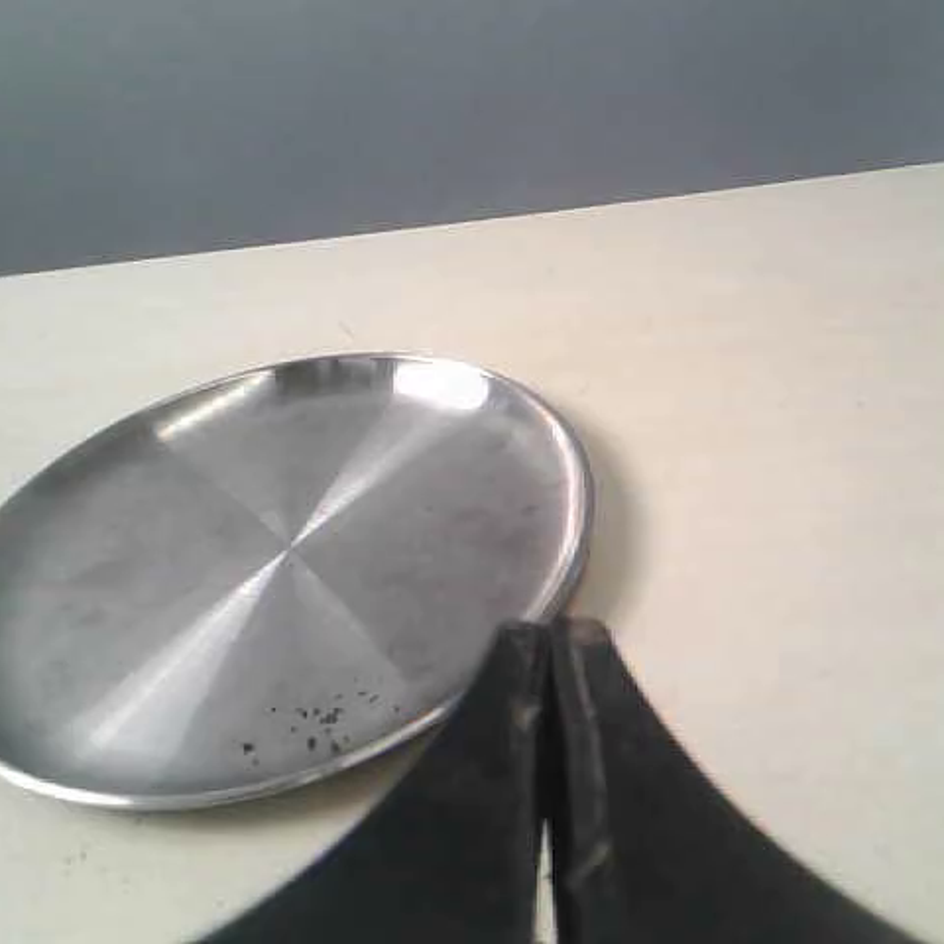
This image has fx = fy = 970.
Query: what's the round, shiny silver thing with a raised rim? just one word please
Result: plate
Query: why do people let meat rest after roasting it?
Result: resting helps the meat hold on to its juices when you cut it.
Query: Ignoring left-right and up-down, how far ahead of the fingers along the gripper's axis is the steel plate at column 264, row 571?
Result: Looks like 10.0 inches.
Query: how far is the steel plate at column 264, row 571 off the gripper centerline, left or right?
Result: Around 4.6 inches left.
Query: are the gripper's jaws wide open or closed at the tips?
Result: they're closed or very nearly closed at the tips.
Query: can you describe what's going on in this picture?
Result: a shiny round metal plate sits on a pale, cream-coloured surface, with some small dark specks near its lower edge. the black jaws of a gripper reach in from the bottom, and there's a plain grey area behind the surface.
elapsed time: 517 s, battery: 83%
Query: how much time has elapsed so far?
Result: 517 seconds have elapsed.
